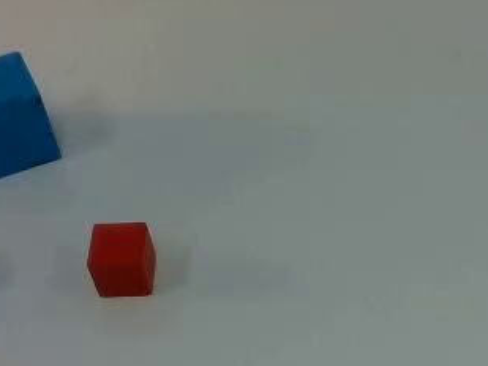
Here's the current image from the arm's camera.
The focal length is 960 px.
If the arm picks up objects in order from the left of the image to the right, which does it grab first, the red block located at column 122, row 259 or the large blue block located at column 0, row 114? the large blue block
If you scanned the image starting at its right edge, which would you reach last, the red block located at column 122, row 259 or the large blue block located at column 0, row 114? the large blue block
